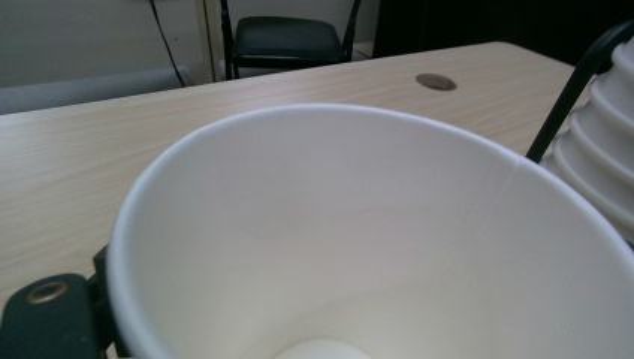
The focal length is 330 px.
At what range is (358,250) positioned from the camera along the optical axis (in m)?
0.108

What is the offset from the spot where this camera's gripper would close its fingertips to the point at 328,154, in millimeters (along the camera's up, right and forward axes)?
(15, -6, -15)

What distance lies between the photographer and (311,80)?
366 millimetres

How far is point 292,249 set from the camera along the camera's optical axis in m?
0.102

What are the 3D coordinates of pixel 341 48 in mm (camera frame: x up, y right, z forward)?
(463, 86, 1144)

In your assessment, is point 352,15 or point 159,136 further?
point 352,15

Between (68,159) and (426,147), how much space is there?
253 mm

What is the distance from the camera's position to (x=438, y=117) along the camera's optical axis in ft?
1.055

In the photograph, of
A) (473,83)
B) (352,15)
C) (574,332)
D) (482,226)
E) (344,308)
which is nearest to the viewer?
(574,332)

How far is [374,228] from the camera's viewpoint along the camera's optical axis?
10.5 centimetres

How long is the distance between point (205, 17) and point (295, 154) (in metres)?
1.401

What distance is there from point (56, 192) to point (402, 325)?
225 millimetres

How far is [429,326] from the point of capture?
0.102 meters

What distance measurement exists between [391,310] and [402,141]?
0.189ft

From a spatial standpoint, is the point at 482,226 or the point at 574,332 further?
the point at 482,226

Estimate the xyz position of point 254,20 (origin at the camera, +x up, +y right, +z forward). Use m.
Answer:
(0.629, -0.246, 1.273)

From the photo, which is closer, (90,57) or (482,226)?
(482,226)

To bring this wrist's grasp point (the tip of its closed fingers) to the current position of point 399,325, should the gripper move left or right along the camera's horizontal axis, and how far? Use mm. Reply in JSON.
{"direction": "right", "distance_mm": 18}

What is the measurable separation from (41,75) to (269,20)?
0.838 m

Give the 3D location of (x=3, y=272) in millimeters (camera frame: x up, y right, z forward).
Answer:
(-47, -159, 164)

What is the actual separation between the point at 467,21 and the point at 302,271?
4.597 feet

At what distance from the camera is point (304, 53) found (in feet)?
3.529

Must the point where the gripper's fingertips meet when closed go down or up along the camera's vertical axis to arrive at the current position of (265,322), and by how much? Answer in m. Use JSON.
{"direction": "down", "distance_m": 0.037}

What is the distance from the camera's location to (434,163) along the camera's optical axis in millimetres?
97

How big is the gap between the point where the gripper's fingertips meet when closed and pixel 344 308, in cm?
3.9

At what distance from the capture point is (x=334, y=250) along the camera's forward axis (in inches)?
4.26

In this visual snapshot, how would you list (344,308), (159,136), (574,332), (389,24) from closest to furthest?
1. (574,332)
2. (344,308)
3. (159,136)
4. (389,24)
